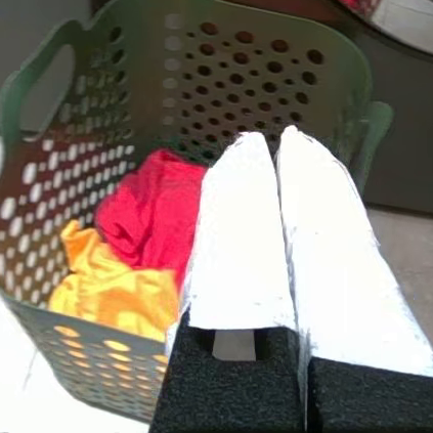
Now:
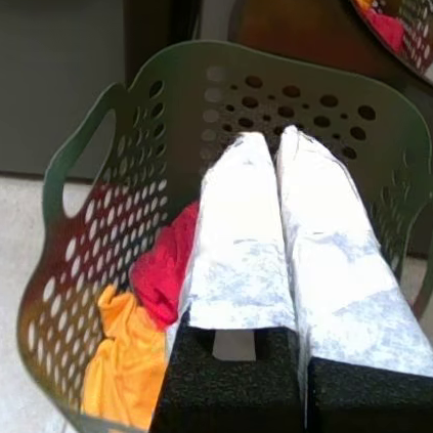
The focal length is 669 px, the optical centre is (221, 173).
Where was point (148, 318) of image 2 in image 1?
[110, 252]
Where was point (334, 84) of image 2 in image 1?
[283, 29]
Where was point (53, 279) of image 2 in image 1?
[11, 200]
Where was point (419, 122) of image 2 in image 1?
[361, 62]
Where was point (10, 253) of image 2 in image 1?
out of view
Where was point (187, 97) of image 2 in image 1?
[148, 45]
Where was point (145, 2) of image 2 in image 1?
out of view
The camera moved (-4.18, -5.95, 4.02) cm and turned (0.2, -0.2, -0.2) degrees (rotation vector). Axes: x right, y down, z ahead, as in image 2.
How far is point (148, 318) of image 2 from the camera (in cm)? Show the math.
Match in image 1: (110, 252)
Lens distortion: small
Corrected for the turn = (110, 252) rotated by (-0.2, 0.2, 0.2) degrees = (112, 254)
Parallax in y = 254 - 318 = -64 px
Pixels from centre = 254 - 173 = 81 px
Depth = (focal length * move down - pixels from centre * move ahead) / parallax = (669 * (-5.95) - 81 * 4.02) / (-64) = (-3980.55 - 325.62) / (-64) = -4306.17 / (-64) = 67.3 cm
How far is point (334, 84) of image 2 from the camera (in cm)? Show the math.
Match in image 1: (283, 29)
Lens distortion: small
Corrected for the turn = (283, 29) rotated by (-0.2, 0.2, 0.2) degrees = (286, 32)
Parallax in y = 32 - 84 = -52 px
Pixels from centre = 32 - 173 = -141 px
Depth = (focal length * move down - pixels from centre * move ahead) / parallax = (669 * (-5.95) - (-141) * 4.02) / (-52) = (-3980.55 - (-566.82)) / (-52) = -3413.73 / (-52) = 65.6 cm
